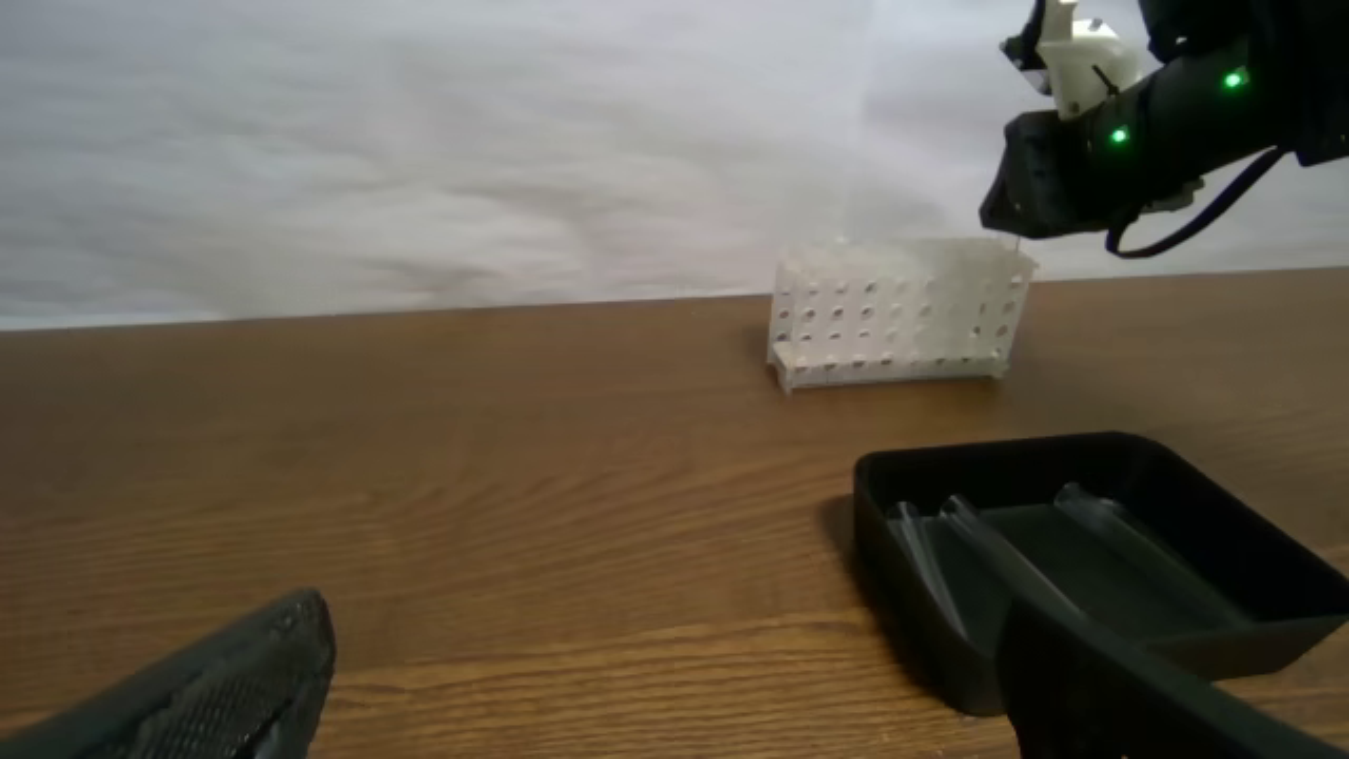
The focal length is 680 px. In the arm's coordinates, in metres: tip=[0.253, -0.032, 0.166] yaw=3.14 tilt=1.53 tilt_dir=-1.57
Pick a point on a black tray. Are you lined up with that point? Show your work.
Black tray: at (1168, 559)
Spot straight below the gripper: below the picture
Error right in the picture ≈ 0.261 m
Error up in the picture ≈ 0.203 m
Picture right, in the arm's axes = (cos(yaw), sin(yaw)) = (cos(3.14), sin(3.14)) = (-1.000, 0.002)
Picture up, in the arm's axes = (-sin(yaw), cos(yaw)) = (-0.002, -1.000)
Move = error right * picture right + error up * picture up = 0.261 * (-1.000, 0.002) + 0.203 * (-0.002, -1.000) = (-0.261, -0.202) m
Target = tip + move = (0.253, -0.032) + (-0.261, -0.202) = (-0.008, -0.234) m
Distance to move = sqrt((-0.261)^2 + (-0.202)^2) = 0.330 m
Lined up (within 0.02 m)? 0.330 >= 0.02, so no
